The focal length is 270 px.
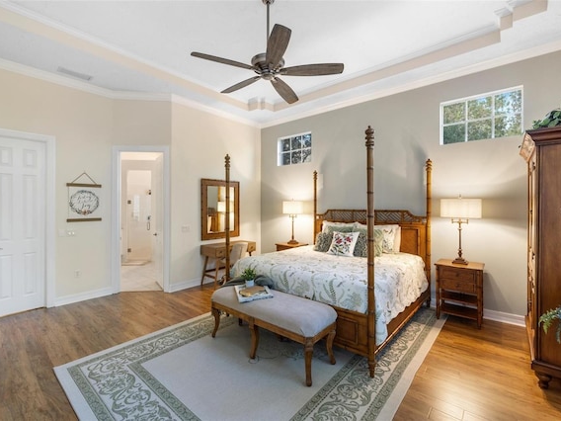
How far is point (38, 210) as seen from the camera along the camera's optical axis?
3870mm

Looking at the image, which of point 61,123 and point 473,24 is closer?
point 473,24

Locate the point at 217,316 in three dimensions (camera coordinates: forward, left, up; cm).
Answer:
(305, 71, -120)

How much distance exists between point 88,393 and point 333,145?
4.69 m

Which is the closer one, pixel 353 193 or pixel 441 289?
pixel 441 289

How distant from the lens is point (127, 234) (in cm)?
732

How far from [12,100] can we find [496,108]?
253 inches

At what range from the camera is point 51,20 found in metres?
3.01

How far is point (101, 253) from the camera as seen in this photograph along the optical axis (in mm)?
4437

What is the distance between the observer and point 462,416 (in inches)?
76.1

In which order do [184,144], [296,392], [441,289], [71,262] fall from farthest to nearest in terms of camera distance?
[184,144] → [71,262] → [441,289] → [296,392]

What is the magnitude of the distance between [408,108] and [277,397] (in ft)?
13.7

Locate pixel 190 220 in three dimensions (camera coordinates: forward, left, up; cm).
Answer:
(502, 168, -19)

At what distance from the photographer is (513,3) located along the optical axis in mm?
2747

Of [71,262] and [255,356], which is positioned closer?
[255,356]

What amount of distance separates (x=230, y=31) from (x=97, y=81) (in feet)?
7.88

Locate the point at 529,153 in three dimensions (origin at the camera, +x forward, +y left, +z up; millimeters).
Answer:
(2619, -2397, 546)

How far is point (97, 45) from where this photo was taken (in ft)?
11.3

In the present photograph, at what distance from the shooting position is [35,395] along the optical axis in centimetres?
213

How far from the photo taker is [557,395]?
2124 mm

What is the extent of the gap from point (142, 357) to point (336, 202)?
3738 mm

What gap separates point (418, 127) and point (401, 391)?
3492 millimetres

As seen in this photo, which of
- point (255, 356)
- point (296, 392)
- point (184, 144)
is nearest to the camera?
point (296, 392)
